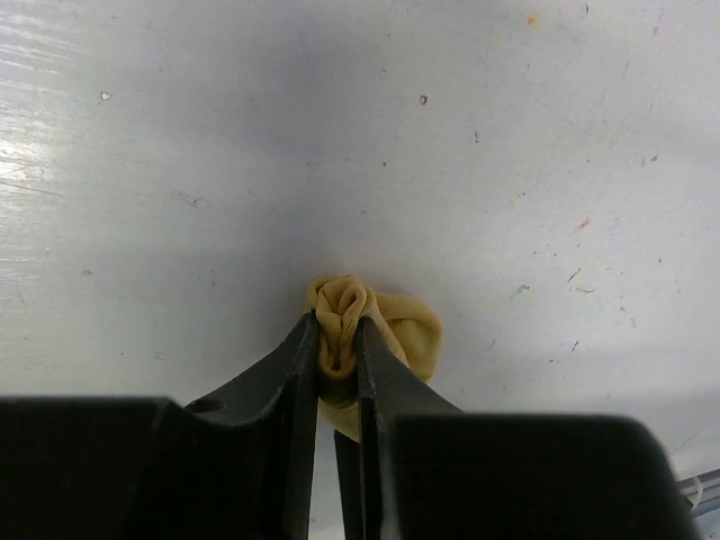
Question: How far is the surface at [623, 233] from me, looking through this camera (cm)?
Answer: Approx. 21.0 centimeters.

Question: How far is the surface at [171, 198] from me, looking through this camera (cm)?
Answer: Approx. 12.3 centimeters.

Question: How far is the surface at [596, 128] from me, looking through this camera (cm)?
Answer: Approx. 17.1 centimeters.

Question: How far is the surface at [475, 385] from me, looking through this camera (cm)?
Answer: Approx. 22.2 centimeters.

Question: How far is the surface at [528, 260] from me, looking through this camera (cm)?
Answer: Approx. 19.2 centimeters.

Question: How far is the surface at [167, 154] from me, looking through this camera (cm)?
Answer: Approx. 11.7 centimeters.

